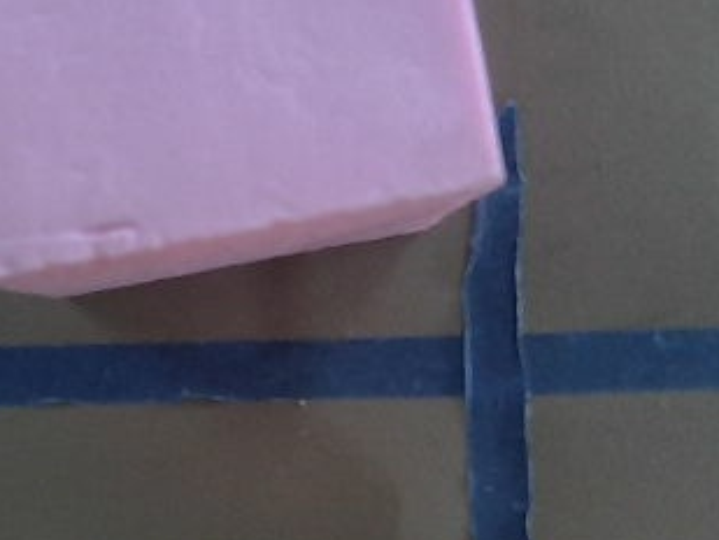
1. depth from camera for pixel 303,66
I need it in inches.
4.6 inches from the camera.
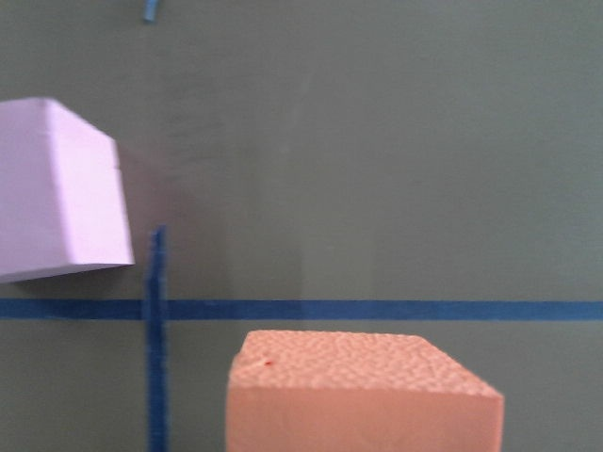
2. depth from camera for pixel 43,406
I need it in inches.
8.1 inches from the camera.
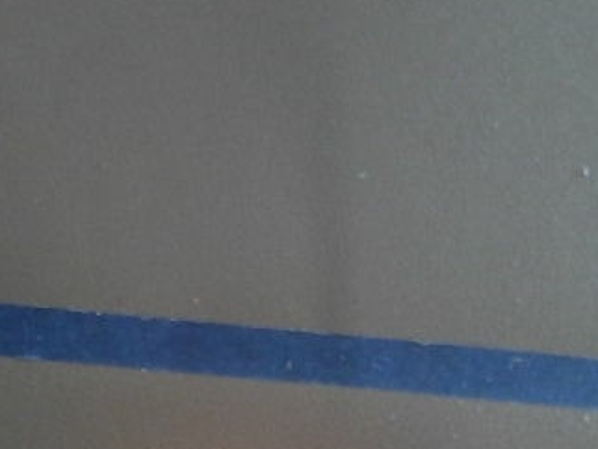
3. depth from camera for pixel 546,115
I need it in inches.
7.0 inches from the camera.
